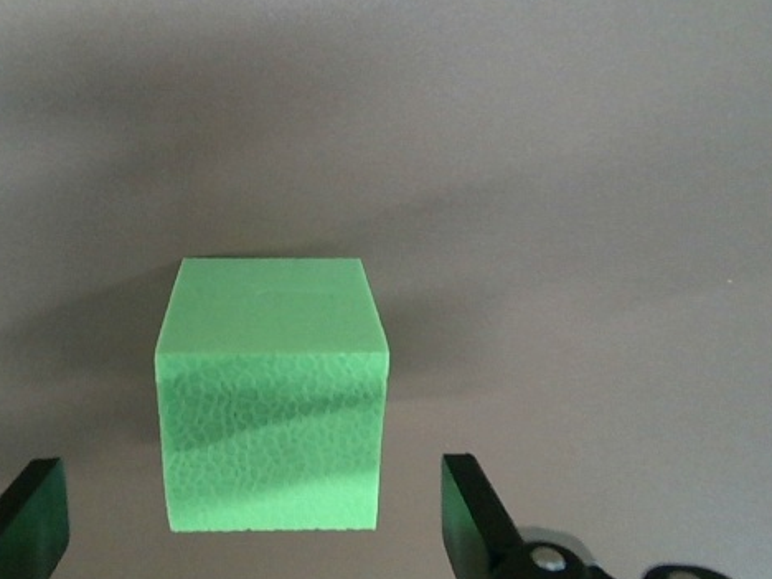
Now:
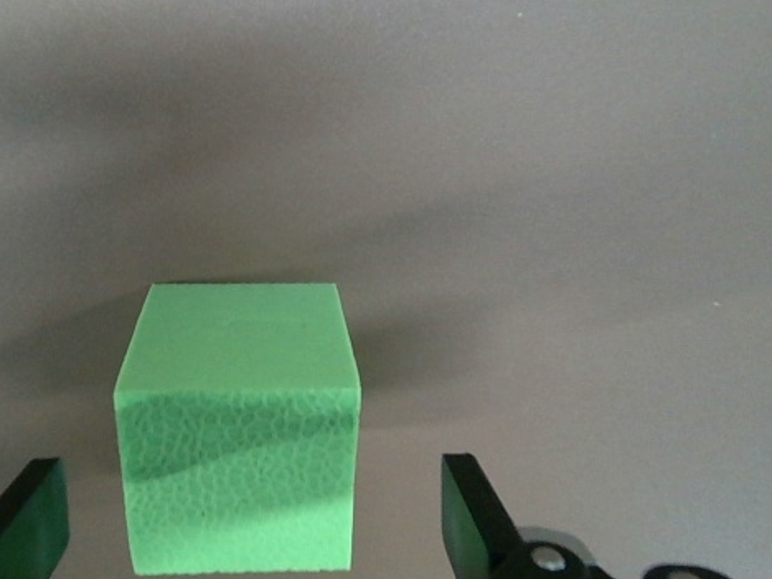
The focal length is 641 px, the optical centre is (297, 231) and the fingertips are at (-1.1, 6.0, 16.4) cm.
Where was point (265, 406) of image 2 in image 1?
[298, 368]
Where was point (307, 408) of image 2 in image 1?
[338, 370]
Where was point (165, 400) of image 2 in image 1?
[203, 362]
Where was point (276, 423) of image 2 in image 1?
[308, 385]
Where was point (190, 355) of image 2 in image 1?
[223, 322]
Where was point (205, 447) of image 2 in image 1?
[240, 409]
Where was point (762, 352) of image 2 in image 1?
out of view
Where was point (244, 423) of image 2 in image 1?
[278, 385]
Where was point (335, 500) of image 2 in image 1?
[363, 461]
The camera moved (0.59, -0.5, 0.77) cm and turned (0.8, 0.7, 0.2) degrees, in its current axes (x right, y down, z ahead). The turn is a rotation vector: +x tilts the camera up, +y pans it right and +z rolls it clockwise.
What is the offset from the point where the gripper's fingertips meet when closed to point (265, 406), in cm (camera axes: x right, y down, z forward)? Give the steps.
In image 1: (298, 368)
Lens distortion: small
With the camera's turn undone = (298, 368) rotated by (-0.8, -0.7, -0.2) degrees = (291, 377)
Parallax in y = 377 - 406 = -29 px
Pixels from centre = 377 - 231 = 146 px
Depth = (focal length * move down - pixels from centre * move ahead) / parallax = (641 * (-0.5) - 146 * 0.77) / (-29) = (-320.5 - 112.42) / (-29) = -432.92 / (-29) = 14.9 cm
Right of the camera = (x - centre x) * depth / focal length = (265 - 297) * 14.9 / 641 = -0.7 cm
Down from the camera = (y - centre y) * depth / focal length = (406 - 231) * 14.9 / 641 = 4.1 cm
From the fingertips = (right, down, depth) - fingertips = (-0.7, 4.1, 14.9) - (-1.1, 6.0, 16.4) = (0.4, -1.9, -1.5) cm
Between the fingers? no
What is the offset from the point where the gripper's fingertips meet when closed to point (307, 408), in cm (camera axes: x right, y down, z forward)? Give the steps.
In image 1: (338, 370)
Lens distortion: small
With the camera's turn undone = (338, 370) rotated by (-0.8, -0.7, -0.2) degrees = (331, 379)
Parallax in y = 379 - 408 = -29 px
Pixels from centre = 379 - 231 = 148 px
Depth = (focal length * move down - pixels from centre * move ahead) / parallax = (641 * (-0.5) - 148 * 0.77) / (-29) = (-320.5 - 113.96) / (-29) = -434.46 / (-29) = 15.0 cm
Right of the camera = (x - centre x) * depth / focal length = (307 - 297) * 15.0 / 641 = 0.2 cm
Down from the camera = (y - centre y) * depth / focal length = (408 - 231) * 15.0 / 641 = 4.1 cm
From the fingertips = (right, down, depth) - fingertips = (0.2, 4.1, 15.0) - (-1.1, 6.0, 16.4) = (1.3, -1.9, -1.4) cm
Between the fingers? no
